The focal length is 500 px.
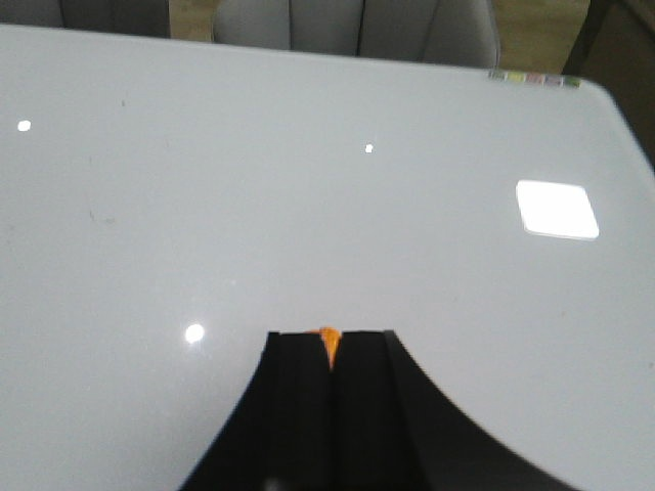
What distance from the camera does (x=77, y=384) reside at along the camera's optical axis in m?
0.399

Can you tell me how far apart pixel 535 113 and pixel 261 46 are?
1.515ft

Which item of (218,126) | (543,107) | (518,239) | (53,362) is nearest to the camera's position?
(53,362)

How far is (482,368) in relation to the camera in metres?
0.428

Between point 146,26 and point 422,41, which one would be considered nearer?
point 422,41

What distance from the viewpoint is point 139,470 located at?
359mm

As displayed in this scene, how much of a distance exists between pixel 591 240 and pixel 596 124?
0.786 feet

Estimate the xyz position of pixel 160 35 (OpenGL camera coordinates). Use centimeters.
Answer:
(-30.2, 36.5, -93.5)

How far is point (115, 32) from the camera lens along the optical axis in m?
1.002

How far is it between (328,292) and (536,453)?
0.212 m

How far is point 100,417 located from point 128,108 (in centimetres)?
41.2

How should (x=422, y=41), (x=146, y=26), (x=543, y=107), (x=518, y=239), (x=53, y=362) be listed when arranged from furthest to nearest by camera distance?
1. (x=146, y=26)
2. (x=422, y=41)
3. (x=543, y=107)
4. (x=518, y=239)
5. (x=53, y=362)

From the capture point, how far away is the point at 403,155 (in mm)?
622

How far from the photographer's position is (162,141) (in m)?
0.612

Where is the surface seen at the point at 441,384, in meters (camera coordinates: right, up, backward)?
(0.097, -0.124, -0.416)

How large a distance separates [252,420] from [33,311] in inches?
17.07

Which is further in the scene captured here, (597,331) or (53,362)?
(597,331)

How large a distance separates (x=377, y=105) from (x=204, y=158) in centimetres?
25.3

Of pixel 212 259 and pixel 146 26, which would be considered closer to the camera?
pixel 212 259

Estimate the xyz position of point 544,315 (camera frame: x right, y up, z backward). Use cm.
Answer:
(20.5, -7.6, -47.0)

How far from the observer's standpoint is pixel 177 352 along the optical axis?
1.385ft

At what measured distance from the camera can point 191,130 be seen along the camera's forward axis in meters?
0.632

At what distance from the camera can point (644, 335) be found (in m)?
0.462
